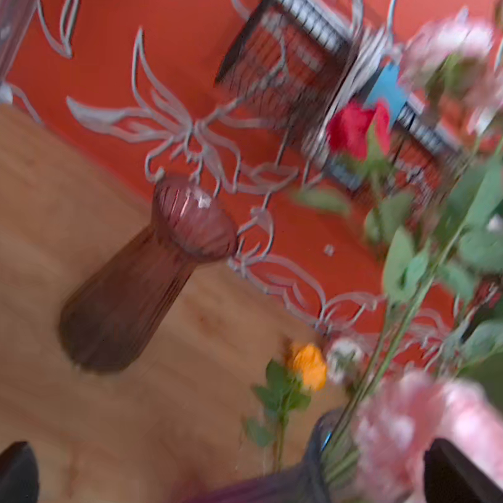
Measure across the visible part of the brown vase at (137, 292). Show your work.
Actual size ≈ 22.4 cm
Edge pixels: (80, 367), (211, 196)
Size in the image = √((211 − 80)² + (367 − 196)²) = 215 px
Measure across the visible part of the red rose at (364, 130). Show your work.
Actual size ≈ 5.0 cm
Edge pixels: (327, 133), (390, 129)
Size in the image = √((390 − 327)² + (133 − 129)²) = 63 px
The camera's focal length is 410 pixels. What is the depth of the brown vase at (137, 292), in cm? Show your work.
Depth = focal length × actual size / size in the image = 410 × 22.4 / 215 = 42.7 cm
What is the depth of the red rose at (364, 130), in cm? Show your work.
Depth = focal length × actual size / size in the image = 410 × 5.0 / 63 = 32.5 cm
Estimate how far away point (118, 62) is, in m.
0.64
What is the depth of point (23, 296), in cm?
46.8
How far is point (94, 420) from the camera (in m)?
0.43
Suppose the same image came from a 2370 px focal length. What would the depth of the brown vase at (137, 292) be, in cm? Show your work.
Depth = focal length × actual size / size in the image = 2370 × 22.4 / 215 = 246.9 cm
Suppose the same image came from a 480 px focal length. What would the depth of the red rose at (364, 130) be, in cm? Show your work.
Depth = focal length × actual size / size in the image = 480 × 5.0 / 63 = 38.1 cm
